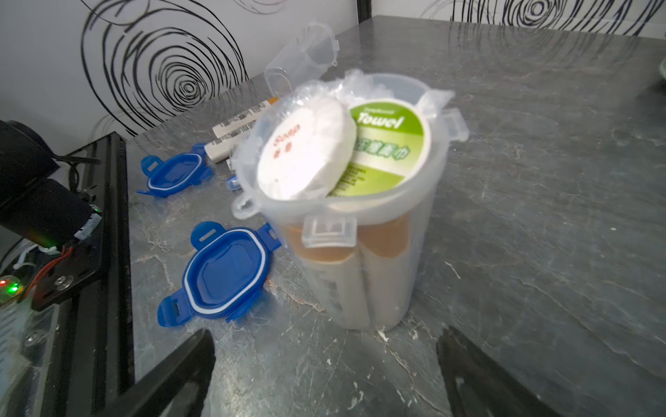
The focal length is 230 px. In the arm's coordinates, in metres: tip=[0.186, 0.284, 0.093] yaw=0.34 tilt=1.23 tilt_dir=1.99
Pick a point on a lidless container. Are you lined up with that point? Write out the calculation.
Lidless container: at (357, 202)
Going straight down, the gripper lands at: (353, 380)
Gap right in the image ~ 0.019 m
Gap up in the image ~ 0.019 m
Image right, in the arm's axes = (cos(yaw), sin(yaw)) = (cos(0.34), sin(0.34)) = (0.943, 0.333)
Image up, in the arm's axes = (-sin(yaw), cos(yaw)) = (-0.333, 0.943)
Move = gap right * image right + gap up * image up = 0.019 * (0.943, 0.333) + 0.019 * (-0.333, 0.943) = (0.012, 0.024) m
Target = tip + move = (0.186, 0.284) + (0.012, 0.024) = (0.198, 0.308) m
Length of the move = sqrt(0.012**2 + 0.024**2) = 0.027 m
Lined up (within 0.02 m)? 0.027 >= 0.02, so no
